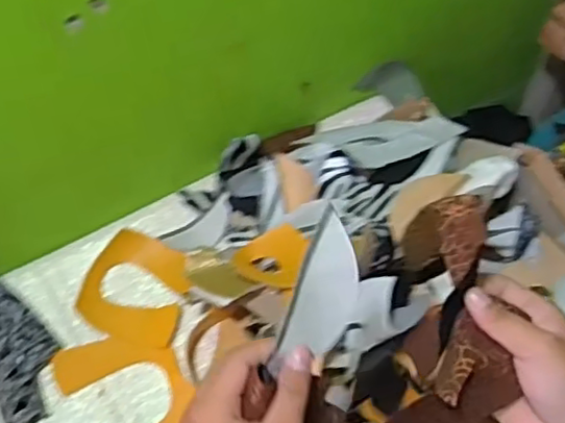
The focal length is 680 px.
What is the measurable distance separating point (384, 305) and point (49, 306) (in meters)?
0.392

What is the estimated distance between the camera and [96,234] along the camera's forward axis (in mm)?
811

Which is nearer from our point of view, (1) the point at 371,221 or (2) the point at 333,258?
(2) the point at 333,258

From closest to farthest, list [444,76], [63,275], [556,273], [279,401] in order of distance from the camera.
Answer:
[279,401], [556,273], [63,275], [444,76]

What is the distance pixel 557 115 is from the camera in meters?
1.069

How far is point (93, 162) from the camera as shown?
811 mm

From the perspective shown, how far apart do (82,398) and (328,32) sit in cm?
48.7

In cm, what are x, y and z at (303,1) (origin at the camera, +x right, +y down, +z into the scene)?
(2.5, -22.9, 78.6)

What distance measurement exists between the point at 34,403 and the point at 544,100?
815mm

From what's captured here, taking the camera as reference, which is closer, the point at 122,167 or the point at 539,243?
the point at 539,243

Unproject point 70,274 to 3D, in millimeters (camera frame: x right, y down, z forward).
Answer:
(-235, 72, 765)

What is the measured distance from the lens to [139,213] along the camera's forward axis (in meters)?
0.825

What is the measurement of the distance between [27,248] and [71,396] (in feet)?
0.659

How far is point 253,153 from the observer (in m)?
0.823

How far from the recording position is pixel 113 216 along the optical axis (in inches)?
33.00

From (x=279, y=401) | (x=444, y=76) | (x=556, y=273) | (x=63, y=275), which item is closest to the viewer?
(x=279, y=401)

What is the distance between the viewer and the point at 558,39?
2.815 feet

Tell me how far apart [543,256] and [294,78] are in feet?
1.162

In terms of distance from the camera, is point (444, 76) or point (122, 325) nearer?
point (122, 325)

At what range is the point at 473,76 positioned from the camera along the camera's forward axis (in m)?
1.032

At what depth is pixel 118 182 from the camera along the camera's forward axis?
0.829 meters

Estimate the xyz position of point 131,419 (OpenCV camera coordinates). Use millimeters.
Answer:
(-153, 211, 677)

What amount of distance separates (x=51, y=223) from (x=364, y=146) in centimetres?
37.3
